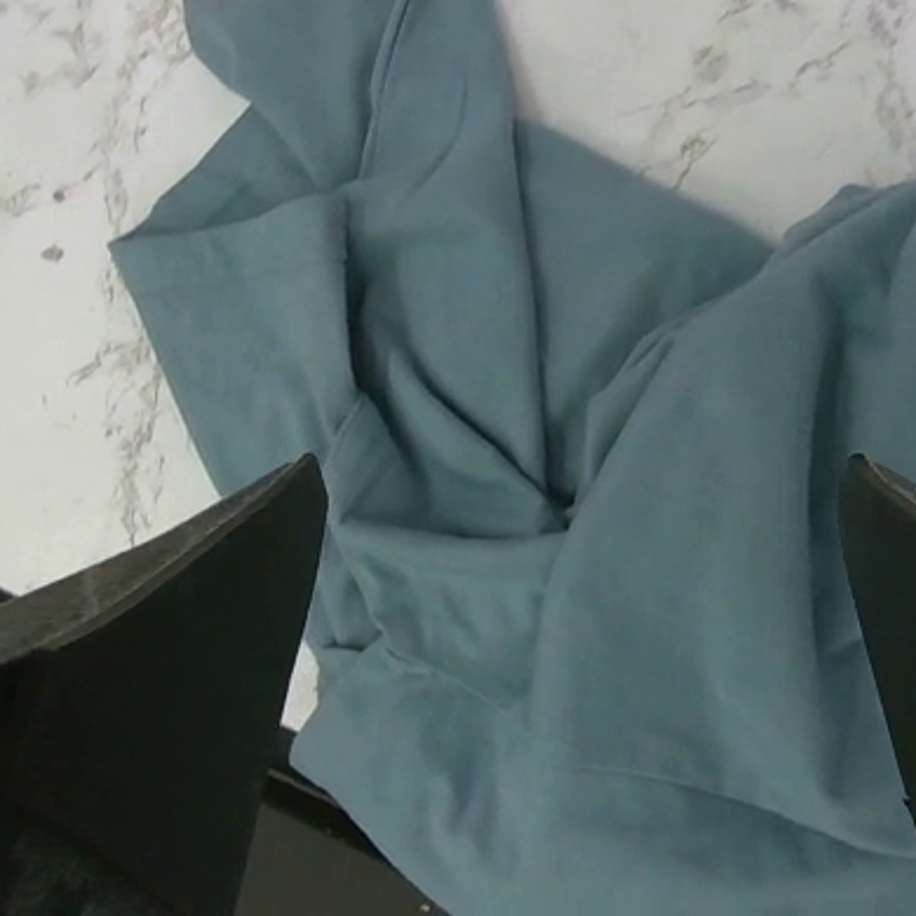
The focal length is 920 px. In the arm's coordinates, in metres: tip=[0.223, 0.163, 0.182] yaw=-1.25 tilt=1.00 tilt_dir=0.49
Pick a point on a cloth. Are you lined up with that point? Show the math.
Cloth: at (581, 402)
Going straight down, the gripper lands at: (686, 473)
Offset right in the image ≈ -0.041 m
Offset up in the image ≈ 0.023 m
Image right, in the arm's axes = (cos(yaw), sin(yaw)) = (cos(-1.25), sin(-1.25)) = (0.315, -0.949)
Image up, in the arm's axes = (-sin(yaw), cos(yaw)) = (0.949, 0.315)
Move = offset right * image right + offset up * image up = -0.041 * (0.315, -0.949) + 0.023 * (0.949, 0.315) = (0.009, 0.046) m
Goal = tip + move = (0.223, 0.163) + (0.009, 0.046) = (0.232, 0.209) m
Length of the move = sqrt(0.009^2 + 0.046^2) = 0.047 m
Lined up (within 0.02 m)? 0.047 >= 0.02, so no
